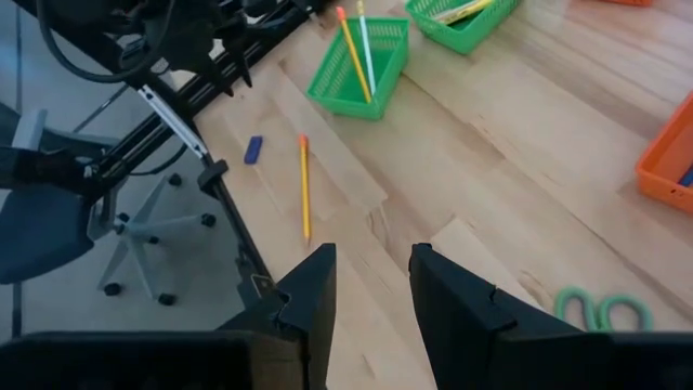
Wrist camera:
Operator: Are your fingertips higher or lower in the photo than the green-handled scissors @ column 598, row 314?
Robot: Higher.
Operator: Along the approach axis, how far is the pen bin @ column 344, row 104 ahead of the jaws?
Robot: 0.406 m.
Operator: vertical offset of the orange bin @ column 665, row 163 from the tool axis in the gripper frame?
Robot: 0.037 m down.
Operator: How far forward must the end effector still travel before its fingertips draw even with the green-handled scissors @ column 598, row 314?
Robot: 0.176 m.
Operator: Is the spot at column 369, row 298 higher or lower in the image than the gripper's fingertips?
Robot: Lower.
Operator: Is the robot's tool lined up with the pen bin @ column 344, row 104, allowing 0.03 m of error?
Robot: Yes.
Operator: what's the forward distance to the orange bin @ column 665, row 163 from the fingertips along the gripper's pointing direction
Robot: 0.253 m.
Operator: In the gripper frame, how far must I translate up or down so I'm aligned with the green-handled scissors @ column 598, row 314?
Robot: 0.165 m down.
